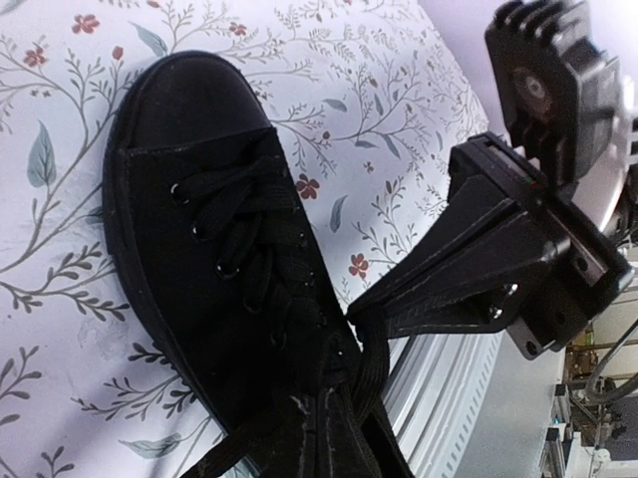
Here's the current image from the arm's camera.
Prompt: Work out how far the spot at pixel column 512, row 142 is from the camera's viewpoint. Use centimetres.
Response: 10.2 cm

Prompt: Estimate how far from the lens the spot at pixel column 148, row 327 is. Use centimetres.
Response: 12.4 cm

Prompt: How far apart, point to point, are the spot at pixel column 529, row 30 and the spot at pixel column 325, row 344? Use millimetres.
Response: 111 mm

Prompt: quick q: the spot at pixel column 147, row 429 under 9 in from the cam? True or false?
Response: true

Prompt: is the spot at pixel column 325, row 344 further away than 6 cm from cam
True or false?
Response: true

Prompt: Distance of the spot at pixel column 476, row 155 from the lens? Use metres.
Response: 0.137 m

